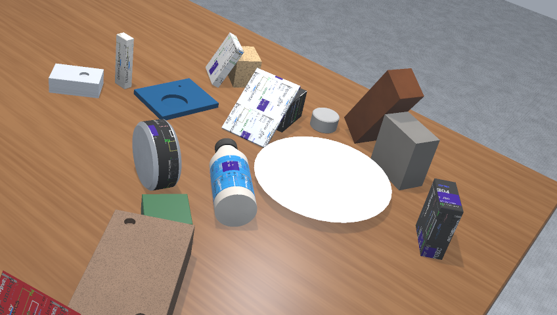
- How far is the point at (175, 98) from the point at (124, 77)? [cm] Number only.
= 8.3
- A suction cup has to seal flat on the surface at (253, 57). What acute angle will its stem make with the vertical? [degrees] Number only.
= 0
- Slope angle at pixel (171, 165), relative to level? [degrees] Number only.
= 74
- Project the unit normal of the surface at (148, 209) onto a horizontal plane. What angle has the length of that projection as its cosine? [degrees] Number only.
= 90
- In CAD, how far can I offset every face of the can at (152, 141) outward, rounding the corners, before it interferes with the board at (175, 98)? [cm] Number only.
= 10.3
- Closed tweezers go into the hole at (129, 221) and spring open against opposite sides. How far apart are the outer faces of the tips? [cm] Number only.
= 1.2
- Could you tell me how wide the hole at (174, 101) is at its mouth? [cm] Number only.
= 4.0
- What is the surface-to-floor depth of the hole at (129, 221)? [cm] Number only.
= 0.7
